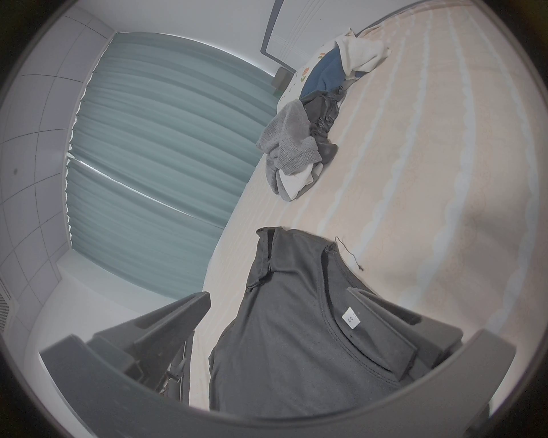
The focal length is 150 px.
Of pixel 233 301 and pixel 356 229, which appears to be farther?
pixel 233 301

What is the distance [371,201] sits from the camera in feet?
0.537

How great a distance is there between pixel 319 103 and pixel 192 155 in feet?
4.671

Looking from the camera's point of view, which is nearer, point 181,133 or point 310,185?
point 310,185

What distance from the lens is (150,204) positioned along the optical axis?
1407 mm

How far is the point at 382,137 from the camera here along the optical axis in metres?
0.173

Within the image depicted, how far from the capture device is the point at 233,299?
438 mm

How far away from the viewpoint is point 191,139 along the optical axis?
1247mm

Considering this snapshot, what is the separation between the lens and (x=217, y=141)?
1322 millimetres

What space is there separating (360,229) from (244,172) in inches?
58.64

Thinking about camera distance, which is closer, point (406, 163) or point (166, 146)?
point (406, 163)

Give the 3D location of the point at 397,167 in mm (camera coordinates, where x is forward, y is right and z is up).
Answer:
(142, 150, 63)

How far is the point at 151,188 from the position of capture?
132.3 cm

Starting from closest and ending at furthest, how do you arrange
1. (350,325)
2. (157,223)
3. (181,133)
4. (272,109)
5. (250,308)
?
(350,325) < (250,308) < (181,133) < (272,109) < (157,223)

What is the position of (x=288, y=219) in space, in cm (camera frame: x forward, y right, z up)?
(33.5, 3.3, -0.1)

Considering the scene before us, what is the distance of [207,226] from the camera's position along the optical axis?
5.508 ft

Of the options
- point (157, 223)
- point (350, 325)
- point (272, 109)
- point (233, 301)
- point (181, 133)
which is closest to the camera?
point (350, 325)

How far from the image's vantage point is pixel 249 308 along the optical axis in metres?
0.299

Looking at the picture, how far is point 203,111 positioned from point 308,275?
5.452ft

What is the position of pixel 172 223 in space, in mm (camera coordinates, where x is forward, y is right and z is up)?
(1568, -1214, -53)

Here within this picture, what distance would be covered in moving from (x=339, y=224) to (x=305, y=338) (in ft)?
0.522

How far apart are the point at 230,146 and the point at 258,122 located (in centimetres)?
39.0

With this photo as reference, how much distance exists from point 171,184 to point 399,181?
177.1cm
